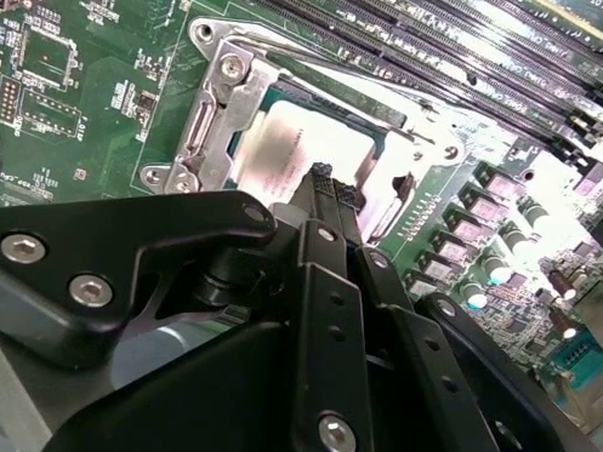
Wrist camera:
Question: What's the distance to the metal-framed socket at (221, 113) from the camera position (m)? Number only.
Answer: 0.162

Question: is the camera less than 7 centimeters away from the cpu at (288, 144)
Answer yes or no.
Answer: no

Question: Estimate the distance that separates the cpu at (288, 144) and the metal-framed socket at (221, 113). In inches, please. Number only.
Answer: 1.0

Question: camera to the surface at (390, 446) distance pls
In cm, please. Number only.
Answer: 7.4

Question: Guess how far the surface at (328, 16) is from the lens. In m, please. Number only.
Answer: 0.149

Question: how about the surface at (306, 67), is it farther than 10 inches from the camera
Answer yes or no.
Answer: no

